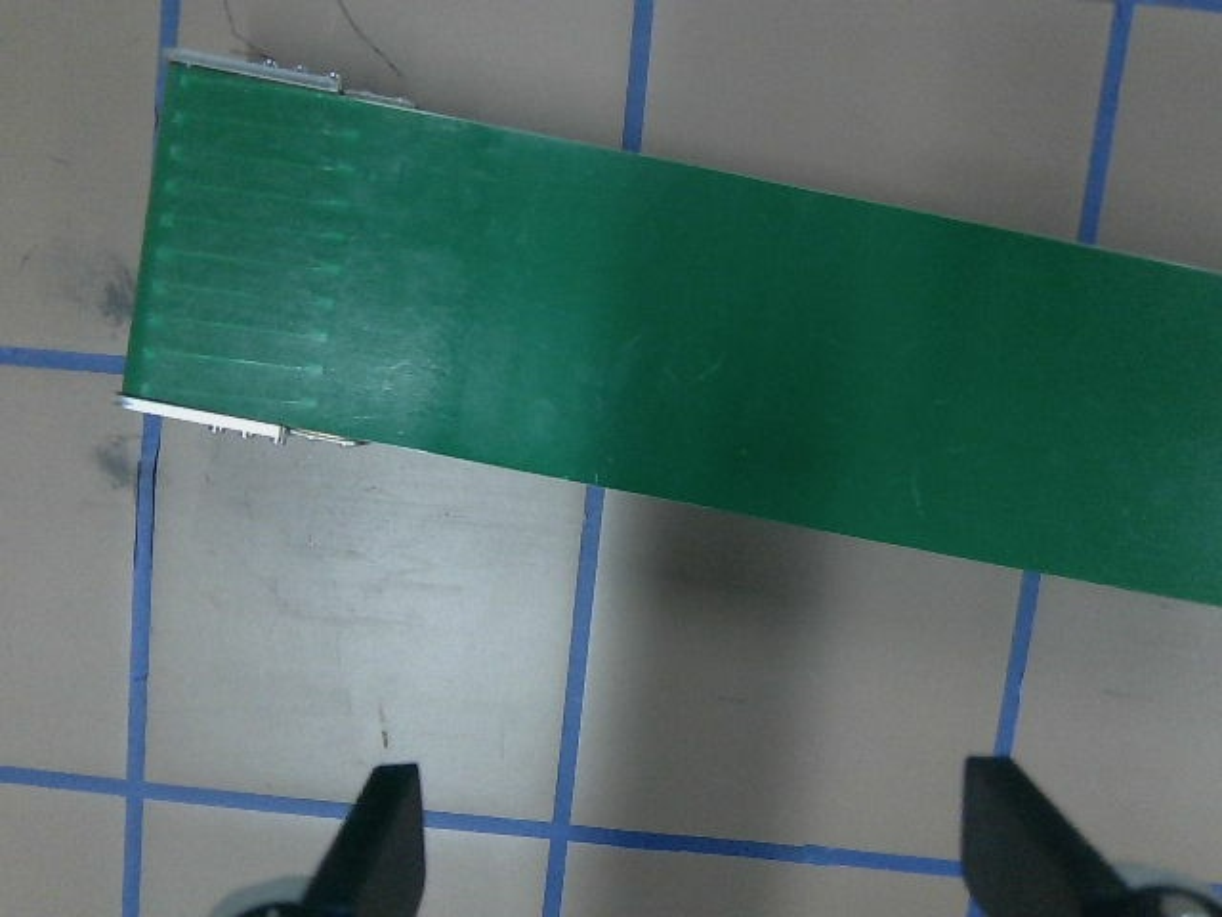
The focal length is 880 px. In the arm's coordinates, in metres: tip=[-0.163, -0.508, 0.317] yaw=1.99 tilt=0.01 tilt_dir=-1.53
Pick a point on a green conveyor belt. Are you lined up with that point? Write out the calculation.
Green conveyor belt: at (367, 272)
Spot straight below the gripper: (645, 507)
Offset right in the picture: about -0.125 m
Offset up in the picture: about 0.118 m
Picture right, in the arm's axes = (cos(yaw), sin(yaw)) = (cos(1.99), sin(1.99)) = (-0.407, 0.913)
Picture up, in the arm's axes = (-sin(yaw), cos(yaw)) = (-0.913, -0.407)
Move = offset right * picture right + offset up * picture up = -0.125 * (-0.407, 0.913) + 0.118 * (-0.913, -0.407) = (-0.057, -0.162) m
Goal = tip + move = (-0.163, -0.508) + (-0.057, -0.162) = (-0.220, -0.670) m
Distance to move = sqrt((-0.057)^2 + (-0.162)^2) = 0.172 m
Lined up (within 0.02 m)? 0.172 >= 0.02, so no
